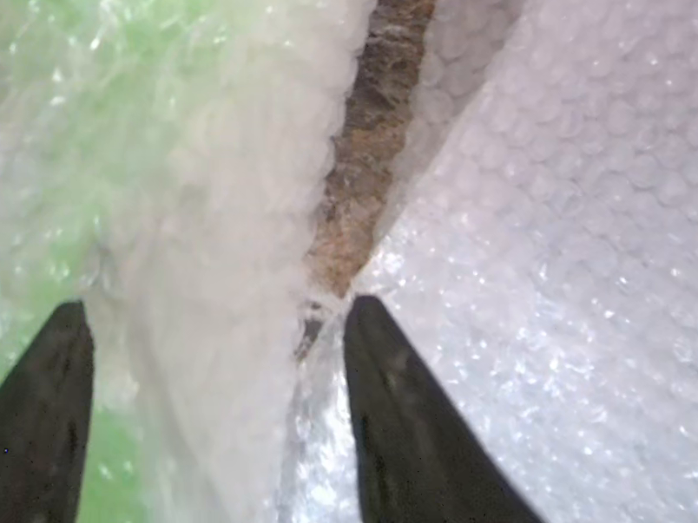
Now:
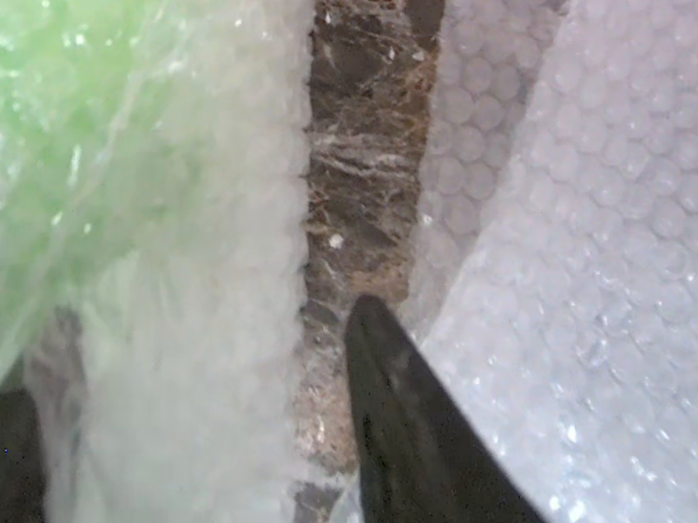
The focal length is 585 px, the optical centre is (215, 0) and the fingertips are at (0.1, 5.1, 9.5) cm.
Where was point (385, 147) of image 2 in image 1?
[391, 18]
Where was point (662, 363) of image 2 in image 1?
[628, 221]
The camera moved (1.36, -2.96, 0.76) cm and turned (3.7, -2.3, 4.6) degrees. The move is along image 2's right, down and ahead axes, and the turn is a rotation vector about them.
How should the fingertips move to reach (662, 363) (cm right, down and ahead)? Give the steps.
Match in image 1: (628, 221)
Lens distortion: small
With the camera's turn undone = (628, 221) rotated by (-3.7, 2.3, -4.6) degrees = (695, 236)
Disparity in y = 236 - 363 = -127 px
Pixels from centre = 236 - 0 = 236 px
Depth = (focal length * move down - pixels from centre * move ahead) / disparity = (585 * (-2.96) - 236 * 0.76) / (-127) = (-1731.6 - 179.36) / (-127) = -1910.96 / (-127) = 15.0 cm
Right of the camera: about 11.5 cm
Down from the camera: about 8.7 cm
From the fingertips = (right, down, depth) - fingertips = (11.5, 8.7, 15.0) - (0.1, 5.1, 9.5) = (11.4, 3.6, 5.5) cm
Between the fingers? no
